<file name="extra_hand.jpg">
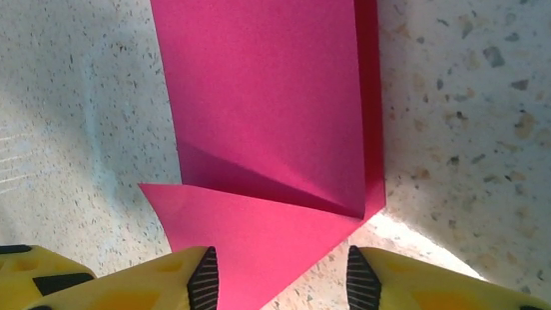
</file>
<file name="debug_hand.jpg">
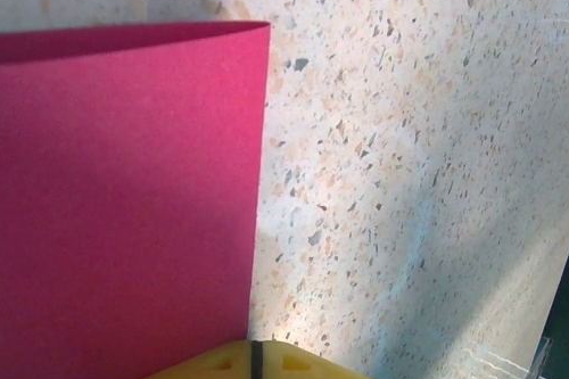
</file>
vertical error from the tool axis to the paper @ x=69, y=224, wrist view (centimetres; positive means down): -4.6
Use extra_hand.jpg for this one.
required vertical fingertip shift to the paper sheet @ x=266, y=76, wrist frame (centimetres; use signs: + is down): -3.2
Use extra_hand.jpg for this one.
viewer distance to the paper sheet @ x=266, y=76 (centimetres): 11.7
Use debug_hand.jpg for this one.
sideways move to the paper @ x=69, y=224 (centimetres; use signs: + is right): -2.3
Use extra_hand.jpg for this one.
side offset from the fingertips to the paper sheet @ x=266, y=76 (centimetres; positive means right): -0.5
